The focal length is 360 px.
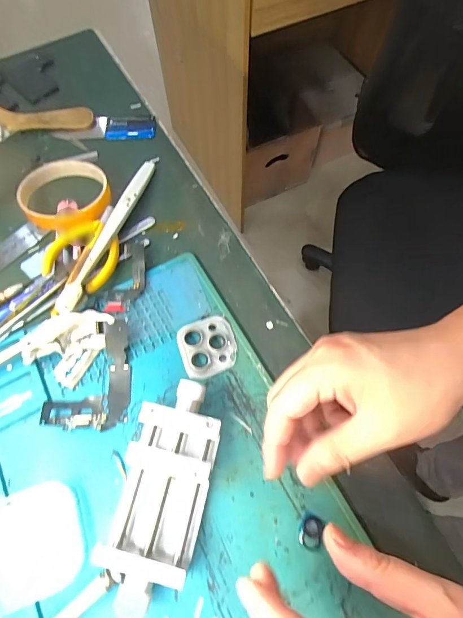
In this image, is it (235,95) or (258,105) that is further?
(258,105)

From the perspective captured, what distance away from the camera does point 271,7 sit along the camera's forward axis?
658 millimetres

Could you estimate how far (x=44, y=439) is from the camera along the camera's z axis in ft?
0.87

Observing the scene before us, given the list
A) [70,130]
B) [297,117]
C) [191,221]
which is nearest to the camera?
[191,221]

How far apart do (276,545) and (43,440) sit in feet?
0.60

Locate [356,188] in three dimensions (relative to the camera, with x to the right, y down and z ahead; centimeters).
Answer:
(29.3, -28.1, 83.9)

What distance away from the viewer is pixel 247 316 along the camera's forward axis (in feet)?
1.03

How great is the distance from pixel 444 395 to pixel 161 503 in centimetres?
18.6

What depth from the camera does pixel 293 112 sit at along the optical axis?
1232 millimetres

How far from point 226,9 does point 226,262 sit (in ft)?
2.11

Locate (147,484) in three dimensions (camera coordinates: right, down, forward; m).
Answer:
(-0.056, 0.117, 0.237)

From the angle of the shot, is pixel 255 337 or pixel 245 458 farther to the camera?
pixel 255 337

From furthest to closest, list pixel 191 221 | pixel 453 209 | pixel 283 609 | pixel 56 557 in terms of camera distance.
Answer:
pixel 453 209 → pixel 191 221 → pixel 56 557 → pixel 283 609

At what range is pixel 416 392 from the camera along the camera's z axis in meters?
0.19

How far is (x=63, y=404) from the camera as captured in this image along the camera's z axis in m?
0.28

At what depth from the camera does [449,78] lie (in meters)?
0.68

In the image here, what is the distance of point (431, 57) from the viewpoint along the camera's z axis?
650mm

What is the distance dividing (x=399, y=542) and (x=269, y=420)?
0.13m

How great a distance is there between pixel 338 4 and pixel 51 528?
0.96 metres

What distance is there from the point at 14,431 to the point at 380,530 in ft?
0.90

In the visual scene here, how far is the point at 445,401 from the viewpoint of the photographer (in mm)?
189

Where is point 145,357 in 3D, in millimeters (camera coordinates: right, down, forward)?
(-71, 41, 297)

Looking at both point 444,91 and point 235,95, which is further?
point 235,95
